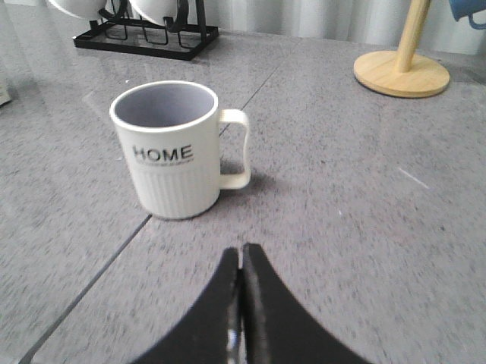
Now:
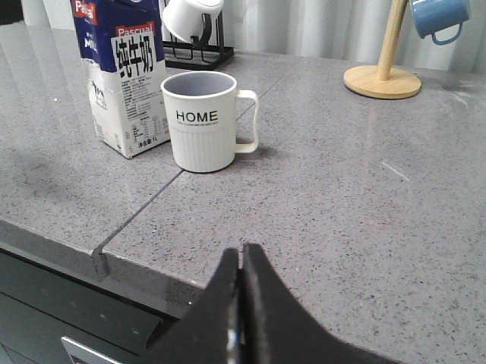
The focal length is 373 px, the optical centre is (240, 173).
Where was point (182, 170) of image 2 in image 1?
[149, 215]
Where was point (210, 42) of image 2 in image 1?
[190, 20]
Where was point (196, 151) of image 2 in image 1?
[166, 195]
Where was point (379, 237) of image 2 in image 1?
[423, 334]
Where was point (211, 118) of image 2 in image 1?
[183, 155]
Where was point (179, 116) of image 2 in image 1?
[138, 153]
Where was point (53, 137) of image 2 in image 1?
out of view
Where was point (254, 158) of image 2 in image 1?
[246, 194]
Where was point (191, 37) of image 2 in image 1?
[164, 18]
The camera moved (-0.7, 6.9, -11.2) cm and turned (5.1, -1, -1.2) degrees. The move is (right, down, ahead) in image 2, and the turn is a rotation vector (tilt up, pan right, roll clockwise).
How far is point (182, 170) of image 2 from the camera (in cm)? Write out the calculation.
Same point in image 1: (149, 215)
Lens distortion: small
With the camera's turn undone = (149, 215) rotated by (-5.1, 1, 1.2) degrees = (153, 247)
Parallax in y = 247 - 170 = 77 px
Pixels from centre = 247 - 173 = 74 px
Depth = (focal length · move down - pixels from centre · move ahead) / parallax = (373 · 6.9 - 74 · (-11.2)) / 77 = (2573.7 - (-828.8)) / 77 = 3402.5 / 77 = 44.2 cm
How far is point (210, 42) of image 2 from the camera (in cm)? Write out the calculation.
Same point in image 1: (190, 20)
Lens distortion: small
With the camera's turn undone = (190, 20) rotated by (-5.1, 1, 1.2) degrees = (201, 57)
Parallax in y = 57 - 42 = 15 px
Pixels from centre = 57 - 173 = -116 px
Depth = (focal length · move down - pixels from centre · move ahead) / parallax = (373 · 6.9 - (-116) · (-11.2)) / 15 = (2573.7 - 1299.2) / 15 = 1274.5 / 15 = 85.0 cm
